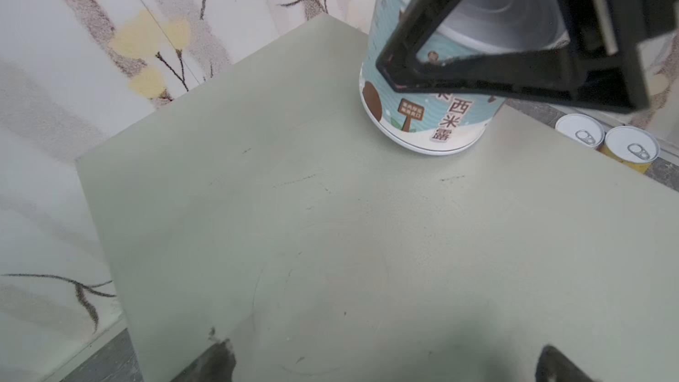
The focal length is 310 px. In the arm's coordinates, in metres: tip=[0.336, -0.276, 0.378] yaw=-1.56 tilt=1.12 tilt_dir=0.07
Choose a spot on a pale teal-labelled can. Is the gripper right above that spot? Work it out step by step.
Pale teal-labelled can: pixel (432, 120)
Going straight down, the gripper lands at: (388, 370)
Offset right in the picture ≈ 0.025 m
Offset up in the picture ≈ 0.086 m
Picture right, in the arm's axes = (cos(yaw), sin(yaw)) = (cos(-1.56), sin(-1.56)) = (0.011, -1.000)
Picture up, in the arm's axes = (-sin(yaw), cos(yaw)) = (1.000, 0.011)
Move = offset right × picture right + offset up × picture up = 0.025 × (0.011, -1.000) + 0.086 × (1.000, 0.011) = (0.086, -0.024) m
Target = tip + move = (0.336, -0.276) + (0.086, -0.024) = (0.422, -0.300) m
Distance to move = √(0.086² + (-0.024)²) = 0.089 m
Lined up (within 0.02 m)? 0.089 ≥ 0.02, so no
